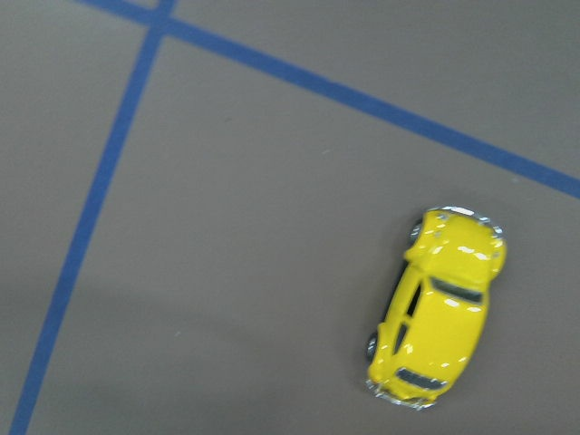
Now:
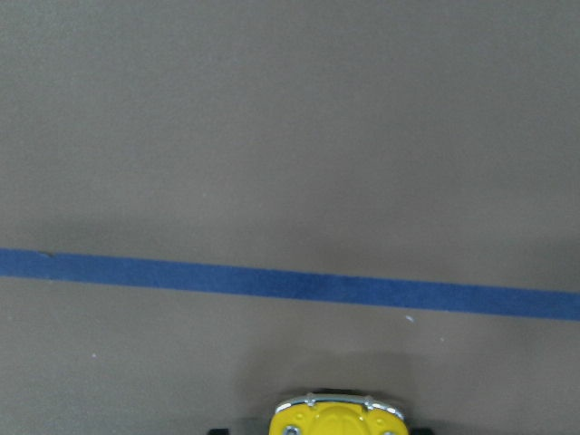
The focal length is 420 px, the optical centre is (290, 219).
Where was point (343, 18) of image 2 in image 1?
[515, 13]
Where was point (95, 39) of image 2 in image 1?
out of view
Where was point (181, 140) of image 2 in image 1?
[417, 47]
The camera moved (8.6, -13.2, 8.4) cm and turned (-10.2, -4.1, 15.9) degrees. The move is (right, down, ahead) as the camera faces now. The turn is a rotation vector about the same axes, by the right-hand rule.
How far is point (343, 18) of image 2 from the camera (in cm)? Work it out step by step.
Match in image 1: (515, 13)
Lens distortion: small
With the camera's turn undone = (515, 13) rotated by (10.2, 4.1, -15.9) degrees = (499, -172)
Parallax in y = -172 - 18 = -190 px
Pixels from centre = -172 - 219 = -391 px
Depth = (focal length · move down - pixels from centre · move ahead) / parallax = (420 · (-13.2) - (-391) · 8.4) / (-190) = (-5544 - (-3284.4)) / (-190) = -2259.6 / (-190) = 11.9 cm
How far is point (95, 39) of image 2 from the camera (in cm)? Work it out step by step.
Match in image 1: out of view, so can't triangulate
Estimated depth ≈ 12.1 cm
